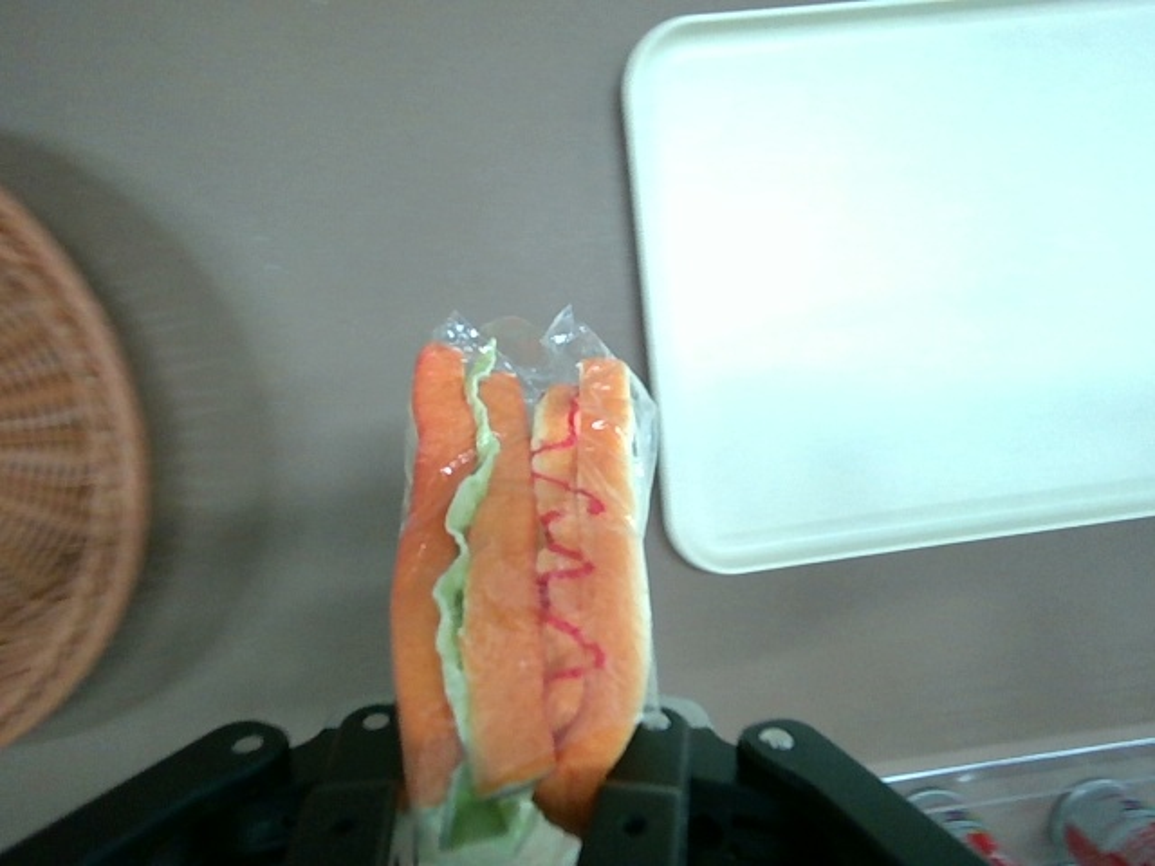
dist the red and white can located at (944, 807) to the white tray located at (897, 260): 304 millimeters.
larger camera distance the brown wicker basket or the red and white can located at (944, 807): The red and white can.
